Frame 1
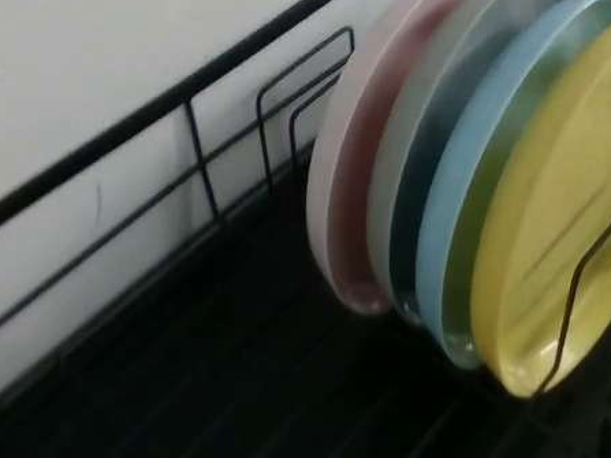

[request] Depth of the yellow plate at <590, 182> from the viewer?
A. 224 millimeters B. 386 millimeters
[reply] B.
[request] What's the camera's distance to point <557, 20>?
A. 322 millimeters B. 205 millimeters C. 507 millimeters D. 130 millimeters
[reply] A.
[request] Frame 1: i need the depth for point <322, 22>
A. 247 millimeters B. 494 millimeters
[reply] B.
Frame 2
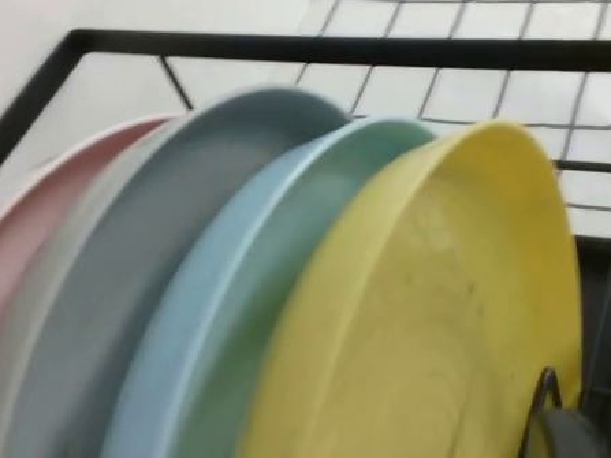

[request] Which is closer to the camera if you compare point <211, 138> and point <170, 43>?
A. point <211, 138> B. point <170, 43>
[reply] A.
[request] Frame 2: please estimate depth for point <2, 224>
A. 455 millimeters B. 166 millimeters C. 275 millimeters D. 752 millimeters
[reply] B.
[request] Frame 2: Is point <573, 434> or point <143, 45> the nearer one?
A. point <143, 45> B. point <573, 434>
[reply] B.
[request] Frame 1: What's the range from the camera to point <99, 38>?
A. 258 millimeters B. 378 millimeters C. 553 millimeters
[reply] B.
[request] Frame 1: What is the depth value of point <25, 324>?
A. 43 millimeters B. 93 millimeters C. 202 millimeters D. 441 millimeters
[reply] D.
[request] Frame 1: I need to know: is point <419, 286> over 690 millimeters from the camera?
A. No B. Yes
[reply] A.
